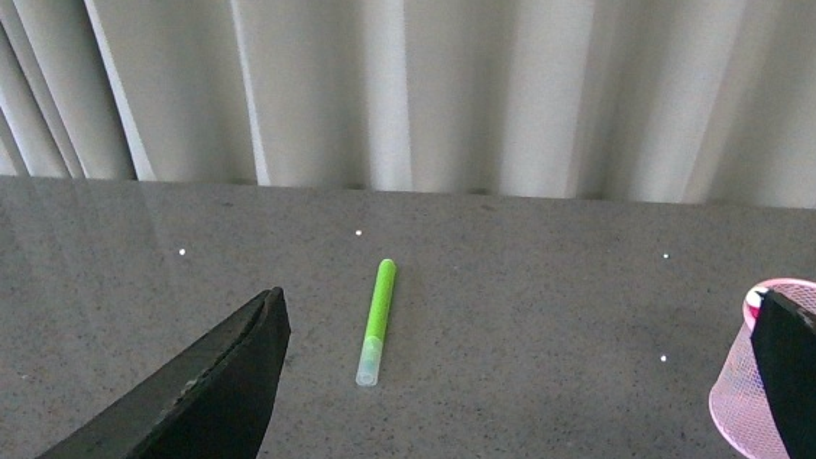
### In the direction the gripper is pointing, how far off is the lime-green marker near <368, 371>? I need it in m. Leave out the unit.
0.231

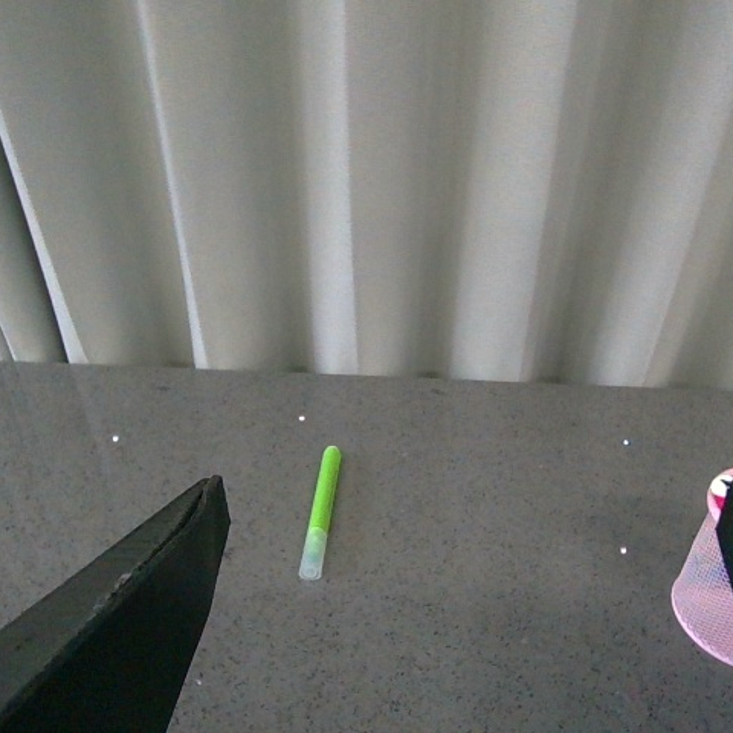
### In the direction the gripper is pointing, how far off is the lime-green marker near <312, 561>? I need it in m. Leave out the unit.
0.234

